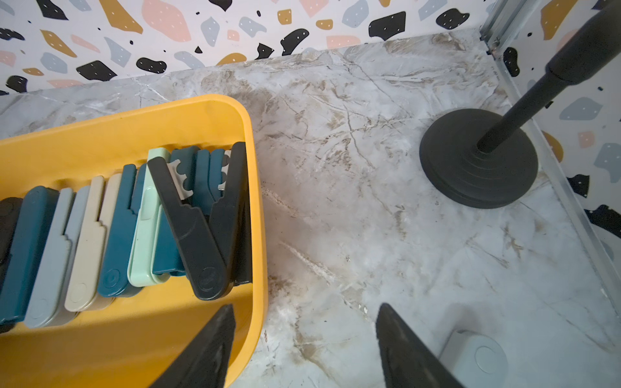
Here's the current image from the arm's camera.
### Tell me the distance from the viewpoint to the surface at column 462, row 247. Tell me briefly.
22.0 centimetres.

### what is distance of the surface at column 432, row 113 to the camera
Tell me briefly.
About 28.0 centimetres from the camera.

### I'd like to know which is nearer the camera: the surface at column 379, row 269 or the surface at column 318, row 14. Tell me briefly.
The surface at column 379, row 269.

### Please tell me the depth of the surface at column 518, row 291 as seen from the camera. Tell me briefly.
Depth: 20.2 centimetres.

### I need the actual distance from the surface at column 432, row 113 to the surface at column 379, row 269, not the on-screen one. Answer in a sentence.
They're about 19.8 centimetres apart.

